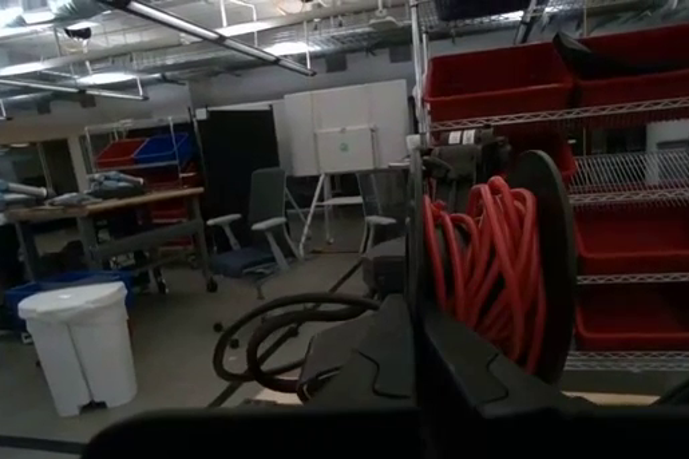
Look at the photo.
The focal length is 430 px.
**how long is the white bin**
60.2 centimetres

**Which sits closer to the camera, the white bin or the red coil, in this frame?**
the red coil

